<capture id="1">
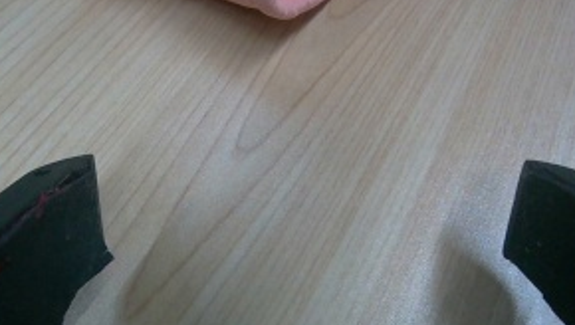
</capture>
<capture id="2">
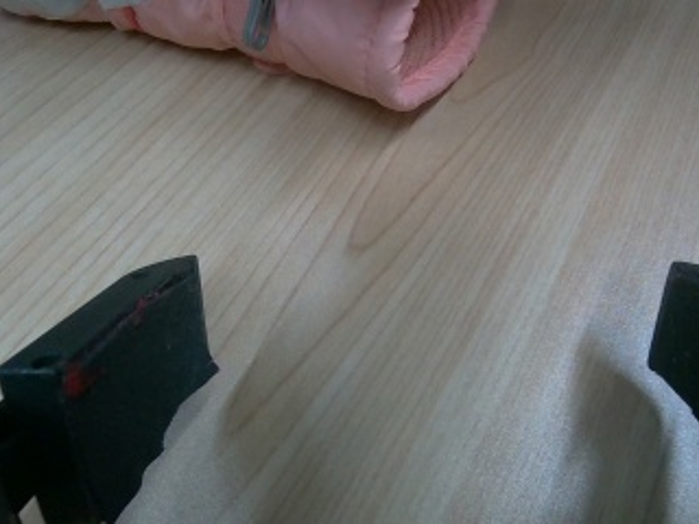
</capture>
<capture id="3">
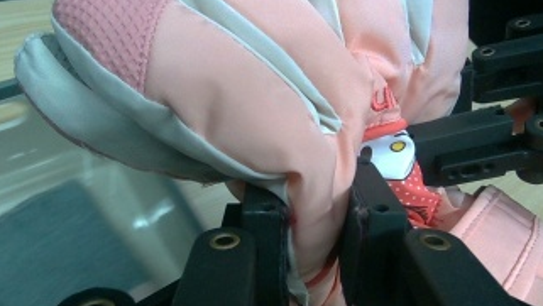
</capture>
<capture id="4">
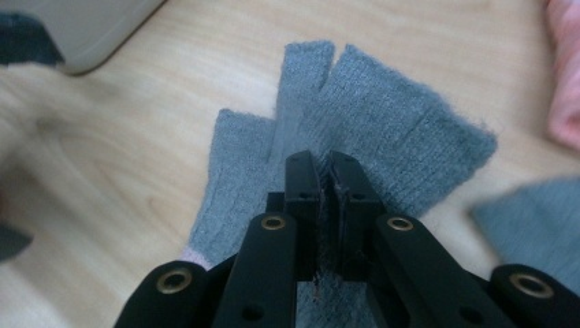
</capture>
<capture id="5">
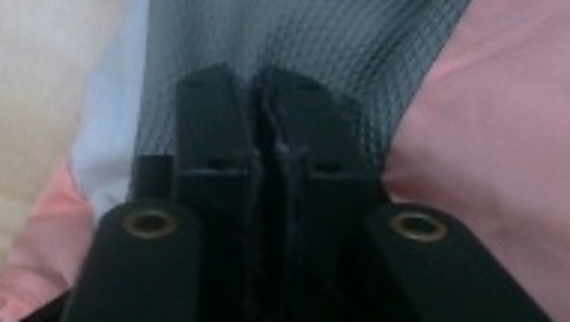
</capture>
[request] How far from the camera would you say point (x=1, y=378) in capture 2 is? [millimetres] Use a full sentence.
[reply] In camera coordinates, point (x=1, y=378) in capture 2 has a depth of 58 mm.
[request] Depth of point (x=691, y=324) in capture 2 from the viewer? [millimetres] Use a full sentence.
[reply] The depth of point (x=691, y=324) in capture 2 is 74 mm.
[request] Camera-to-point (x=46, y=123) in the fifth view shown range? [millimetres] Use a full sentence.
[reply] Along the camera's viewing axis, point (x=46, y=123) in the fifth view shown is 123 mm out.
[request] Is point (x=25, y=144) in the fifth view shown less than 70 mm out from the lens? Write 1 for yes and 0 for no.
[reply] 0
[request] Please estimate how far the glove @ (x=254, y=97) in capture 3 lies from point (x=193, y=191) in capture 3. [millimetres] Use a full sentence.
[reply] The vector from the glove @ (x=254, y=97) in capture 3 to point (x=193, y=191) in capture 3 has a length of 260 mm.
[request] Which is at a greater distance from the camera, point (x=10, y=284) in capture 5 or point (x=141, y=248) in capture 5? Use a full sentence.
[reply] In terms of distance to the camera, between point (x=10, y=284) in capture 5 and point (x=141, y=248) in capture 5 the larger belongs to point (x=10, y=284) in capture 5.
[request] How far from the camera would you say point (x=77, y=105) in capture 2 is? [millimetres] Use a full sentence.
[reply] Point (x=77, y=105) in capture 2 appears at a camera distance of 159 mm.
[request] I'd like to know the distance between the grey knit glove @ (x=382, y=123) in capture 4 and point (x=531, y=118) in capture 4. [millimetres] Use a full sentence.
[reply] Between the grey knit glove @ (x=382, y=123) in capture 4 and point (x=531, y=118) in capture 4, the distance is 106 mm.
